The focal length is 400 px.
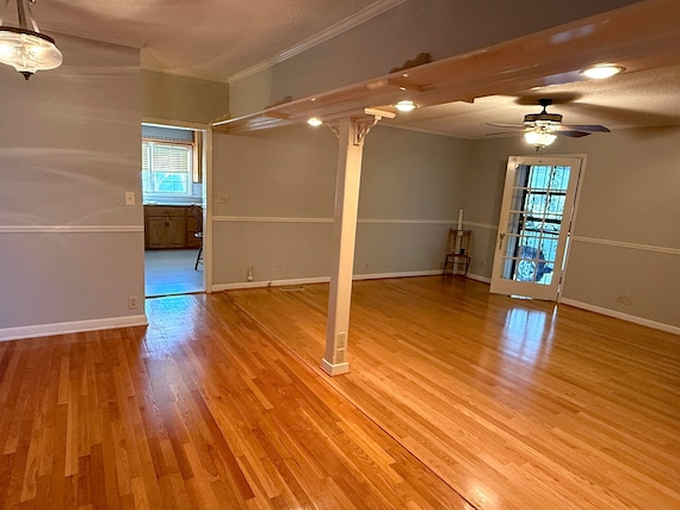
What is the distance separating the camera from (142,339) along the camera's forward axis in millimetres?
3604

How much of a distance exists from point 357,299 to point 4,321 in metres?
3.75

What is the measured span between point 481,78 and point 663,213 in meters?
4.38

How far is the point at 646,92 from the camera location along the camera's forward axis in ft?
11.4

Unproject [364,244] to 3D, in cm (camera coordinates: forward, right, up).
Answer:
(649, 38, 16)

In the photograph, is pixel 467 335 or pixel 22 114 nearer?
pixel 22 114

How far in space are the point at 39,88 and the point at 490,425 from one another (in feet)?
13.9

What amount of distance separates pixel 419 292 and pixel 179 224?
5013 millimetres

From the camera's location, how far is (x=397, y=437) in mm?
2460

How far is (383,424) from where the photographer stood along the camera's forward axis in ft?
8.50

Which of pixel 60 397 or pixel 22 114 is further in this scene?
pixel 22 114

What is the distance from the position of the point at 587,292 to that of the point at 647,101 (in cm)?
270

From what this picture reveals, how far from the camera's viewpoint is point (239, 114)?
4.35 metres

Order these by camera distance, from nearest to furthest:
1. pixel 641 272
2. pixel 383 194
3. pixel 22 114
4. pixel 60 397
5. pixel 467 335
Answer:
1. pixel 60 397
2. pixel 22 114
3. pixel 467 335
4. pixel 641 272
5. pixel 383 194

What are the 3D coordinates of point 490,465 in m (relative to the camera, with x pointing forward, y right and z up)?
(2.28, 0.85, -1.19)

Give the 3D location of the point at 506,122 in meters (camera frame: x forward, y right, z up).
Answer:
(5.24, 2.10, 1.68)

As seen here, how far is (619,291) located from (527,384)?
9.65 feet

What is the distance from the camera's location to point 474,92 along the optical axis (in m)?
2.13

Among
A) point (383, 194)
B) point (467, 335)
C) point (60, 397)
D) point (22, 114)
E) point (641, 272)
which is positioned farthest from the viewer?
point (383, 194)

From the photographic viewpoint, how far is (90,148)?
3.44m

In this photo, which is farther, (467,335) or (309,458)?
(467,335)

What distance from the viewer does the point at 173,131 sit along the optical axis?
8.32 metres

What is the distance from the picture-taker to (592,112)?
14.6ft
